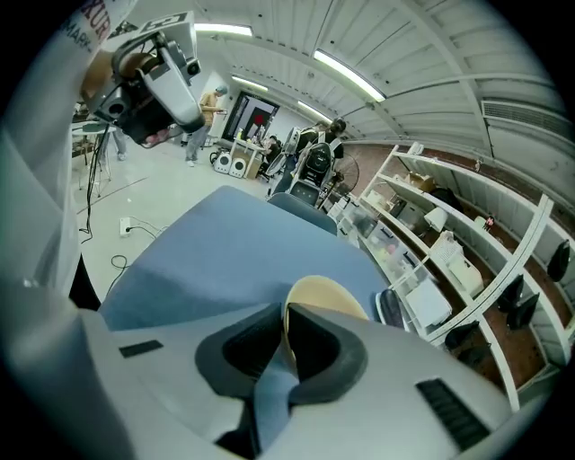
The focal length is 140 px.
- What's the camera depth reading for the bowl, in cm? Roughly is fine. Tell me briefly.
- About 14 cm.
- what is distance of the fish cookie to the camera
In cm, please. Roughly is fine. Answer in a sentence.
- I don't see any fish cookie in this image.
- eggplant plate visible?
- no
